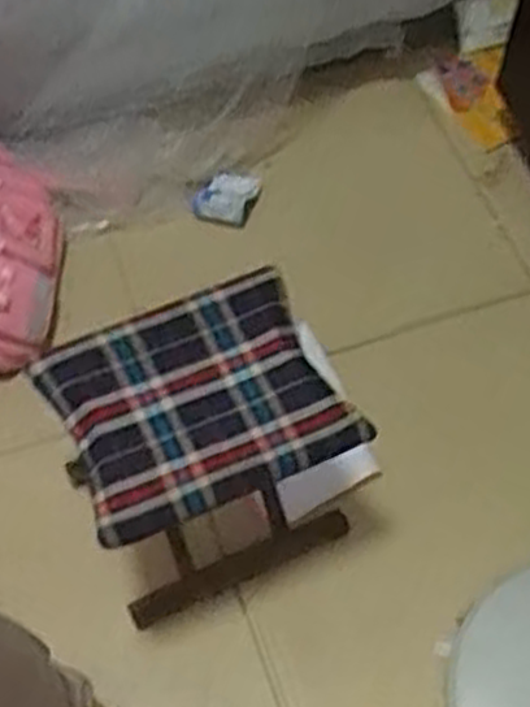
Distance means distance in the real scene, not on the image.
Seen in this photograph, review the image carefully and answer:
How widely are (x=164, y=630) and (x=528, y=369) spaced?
658mm

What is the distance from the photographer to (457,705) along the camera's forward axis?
1.225m

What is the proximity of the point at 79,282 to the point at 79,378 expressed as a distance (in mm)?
561

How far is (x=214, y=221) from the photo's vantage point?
64.48 inches

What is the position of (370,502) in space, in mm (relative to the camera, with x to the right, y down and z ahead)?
(145, 204, 1359)

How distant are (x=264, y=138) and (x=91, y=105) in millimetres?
298

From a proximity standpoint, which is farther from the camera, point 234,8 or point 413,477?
point 234,8

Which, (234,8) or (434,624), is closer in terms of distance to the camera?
(434,624)

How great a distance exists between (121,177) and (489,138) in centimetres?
62.0

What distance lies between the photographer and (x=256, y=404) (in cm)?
112.6

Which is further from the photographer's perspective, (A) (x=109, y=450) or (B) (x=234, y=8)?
(B) (x=234, y=8)

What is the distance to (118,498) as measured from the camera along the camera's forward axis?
3.419 feet

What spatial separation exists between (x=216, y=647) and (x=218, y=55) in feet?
2.953

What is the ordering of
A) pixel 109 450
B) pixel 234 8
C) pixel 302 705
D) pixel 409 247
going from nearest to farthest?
1. pixel 109 450
2. pixel 302 705
3. pixel 234 8
4. pixel 409 247

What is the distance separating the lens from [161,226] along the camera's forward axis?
5.474ft

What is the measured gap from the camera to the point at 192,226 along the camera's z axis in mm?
1664

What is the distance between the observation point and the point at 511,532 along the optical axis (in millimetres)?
1338

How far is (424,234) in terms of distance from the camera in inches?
68.58

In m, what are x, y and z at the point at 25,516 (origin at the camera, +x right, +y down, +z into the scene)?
(-0.330, 0.225, 1.371)

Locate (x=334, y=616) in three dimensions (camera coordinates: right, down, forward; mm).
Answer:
(91, 345, 1289)

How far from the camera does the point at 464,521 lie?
1344mm

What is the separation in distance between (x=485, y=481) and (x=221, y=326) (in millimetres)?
458

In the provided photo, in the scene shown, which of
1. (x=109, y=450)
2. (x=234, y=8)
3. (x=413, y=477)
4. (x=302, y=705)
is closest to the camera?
(x=109, y=450)
